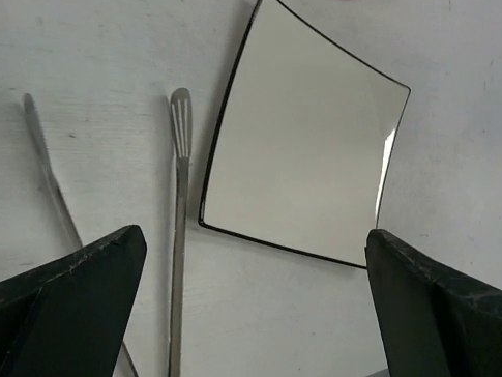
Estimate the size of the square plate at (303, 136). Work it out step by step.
True span: about 21.4 cm
Edges: (276, 247), (332, 42)
Apparent span = sqrt((332 - 276)^2 + (247 - 42)^2) = 213 px
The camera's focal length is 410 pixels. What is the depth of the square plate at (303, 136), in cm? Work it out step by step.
Distance = focal length * true span / apparent span = 410 * 21.4 / 213 = 41.2 cm
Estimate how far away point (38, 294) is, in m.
0.085
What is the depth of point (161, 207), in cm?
33.3
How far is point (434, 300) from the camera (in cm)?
8.8
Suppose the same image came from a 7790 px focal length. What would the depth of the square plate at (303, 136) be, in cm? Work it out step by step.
Distance = focal length * true span / apparent span = 7790 * 21.4 / 213 = 782.7 cm
